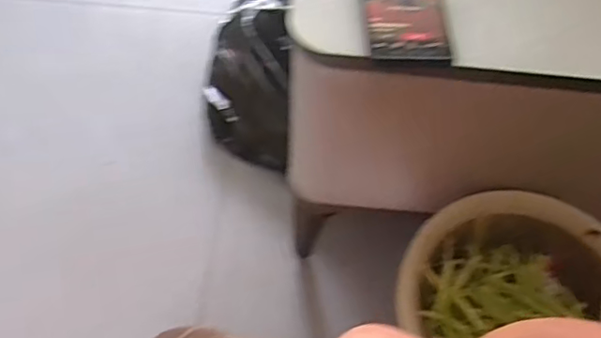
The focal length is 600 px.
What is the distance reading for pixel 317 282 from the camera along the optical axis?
0.854m

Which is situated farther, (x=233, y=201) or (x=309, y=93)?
(x=233, y=201)

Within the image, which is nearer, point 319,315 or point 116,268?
point 319,315

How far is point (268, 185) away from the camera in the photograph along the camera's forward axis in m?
0.977

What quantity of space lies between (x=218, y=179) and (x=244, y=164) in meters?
0.062

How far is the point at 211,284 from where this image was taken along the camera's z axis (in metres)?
0.851

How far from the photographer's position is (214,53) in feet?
3.456

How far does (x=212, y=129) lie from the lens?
974 mm

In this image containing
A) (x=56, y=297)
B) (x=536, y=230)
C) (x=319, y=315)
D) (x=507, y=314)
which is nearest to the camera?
(x=507, y=314)

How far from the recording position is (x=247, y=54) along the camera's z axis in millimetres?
986

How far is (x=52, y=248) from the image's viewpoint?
0.959 meters

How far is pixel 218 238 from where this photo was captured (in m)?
0.892

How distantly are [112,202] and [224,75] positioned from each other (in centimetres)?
27.3

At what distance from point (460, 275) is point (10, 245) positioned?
2.244ft

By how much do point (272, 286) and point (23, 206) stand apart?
0.412 meters

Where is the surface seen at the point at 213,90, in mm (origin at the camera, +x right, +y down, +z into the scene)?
(-141, -128, 980)

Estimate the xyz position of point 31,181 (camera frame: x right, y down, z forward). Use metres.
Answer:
(-0.428, 0.019, 0.985)

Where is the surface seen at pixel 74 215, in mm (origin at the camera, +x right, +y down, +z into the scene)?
(-359, 73, 983)

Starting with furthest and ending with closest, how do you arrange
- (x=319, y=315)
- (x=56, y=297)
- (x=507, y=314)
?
1. (x=56, y=297)
2. (x=319, y=315)
3. (x=507, y=314)

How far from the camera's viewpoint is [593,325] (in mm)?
277

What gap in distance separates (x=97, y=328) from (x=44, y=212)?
21.0 centimetres

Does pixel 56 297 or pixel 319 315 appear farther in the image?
pixel 56 297

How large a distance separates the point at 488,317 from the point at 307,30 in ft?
1.113
